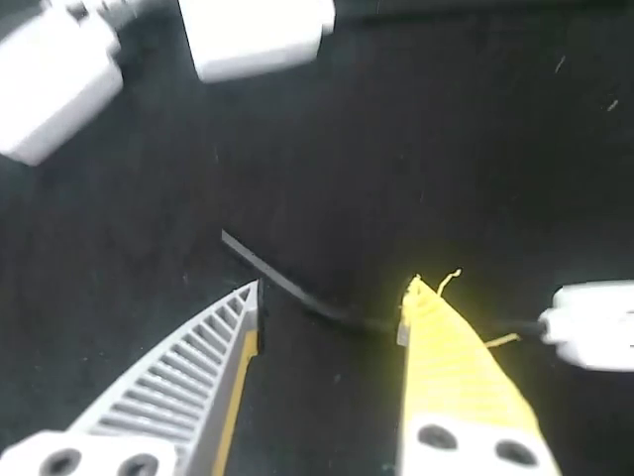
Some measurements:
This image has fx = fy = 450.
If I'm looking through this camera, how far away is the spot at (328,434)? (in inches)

6.5 inches from the camera.

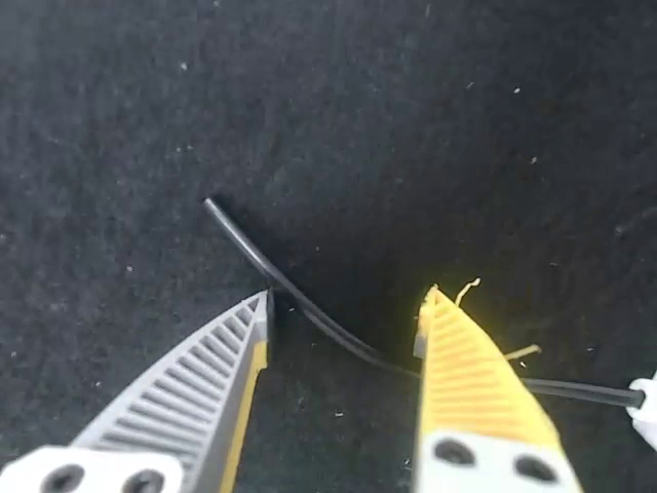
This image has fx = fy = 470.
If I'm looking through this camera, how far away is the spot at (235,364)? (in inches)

3.8 inches from the camera.

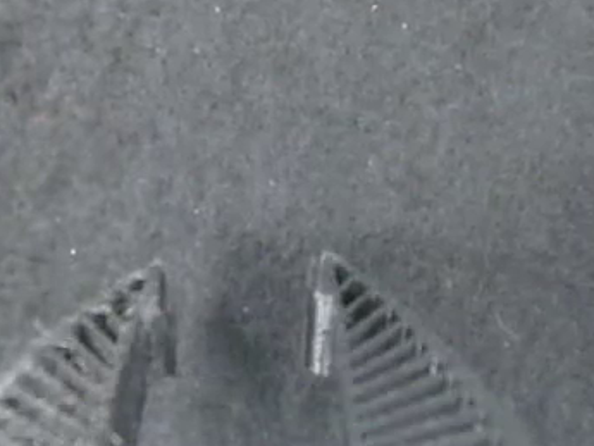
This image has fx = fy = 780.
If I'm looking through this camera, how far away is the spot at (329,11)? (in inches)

5.2 inches from the camera.

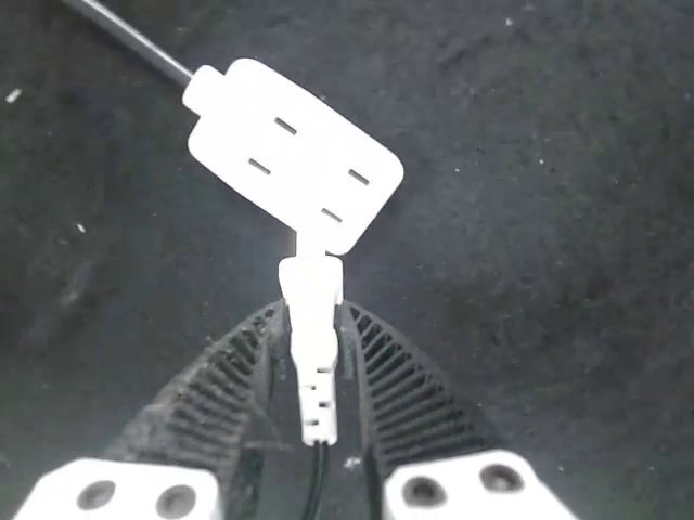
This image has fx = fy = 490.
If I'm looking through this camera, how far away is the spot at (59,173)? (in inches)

5.5 inches from the camera.

